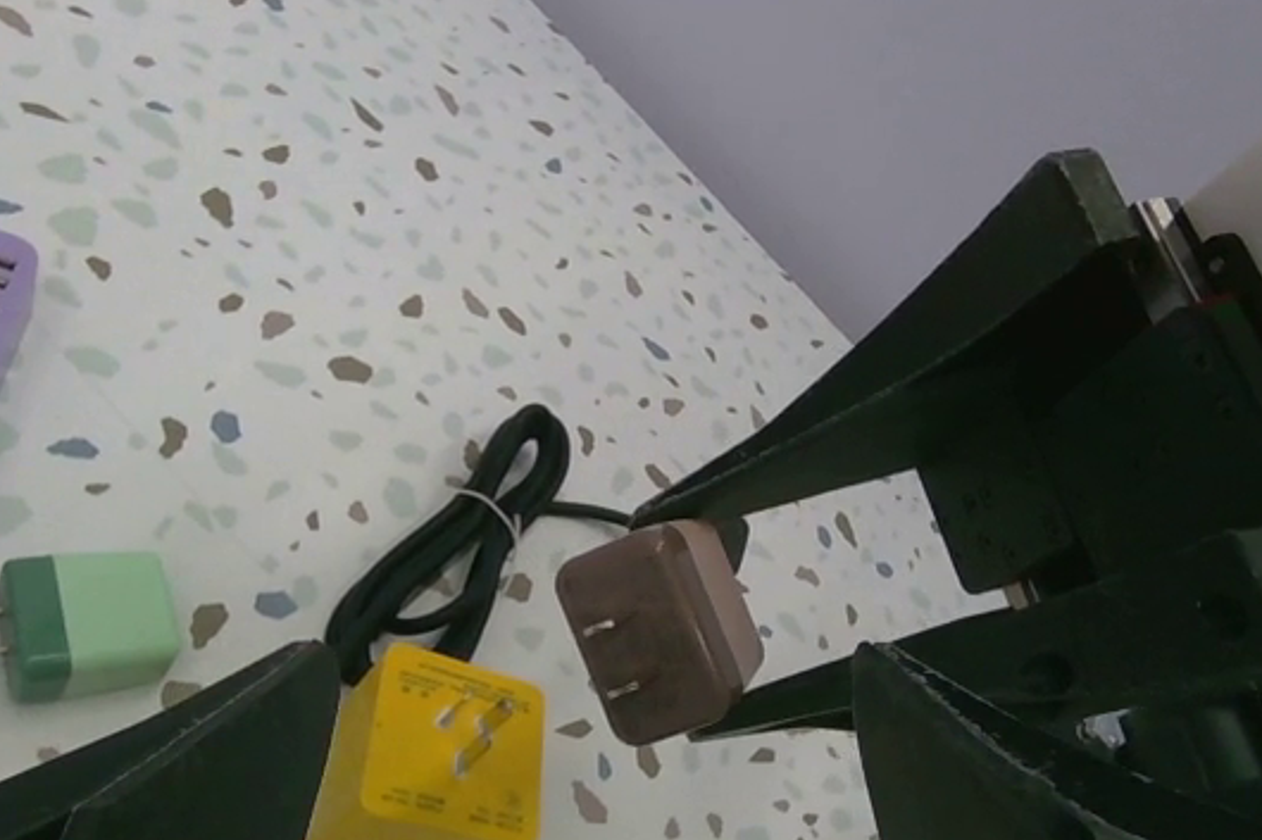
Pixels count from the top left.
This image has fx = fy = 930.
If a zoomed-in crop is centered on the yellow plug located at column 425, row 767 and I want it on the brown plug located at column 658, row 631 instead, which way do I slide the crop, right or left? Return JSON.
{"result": "right"}
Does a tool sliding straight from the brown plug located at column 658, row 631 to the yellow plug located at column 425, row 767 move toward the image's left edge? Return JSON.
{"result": "yes"}
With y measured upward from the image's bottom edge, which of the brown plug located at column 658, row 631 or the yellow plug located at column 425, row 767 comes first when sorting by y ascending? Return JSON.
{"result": "the yellow plug"}
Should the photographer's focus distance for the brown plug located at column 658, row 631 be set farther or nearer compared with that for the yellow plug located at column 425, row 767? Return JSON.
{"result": "nearer"}
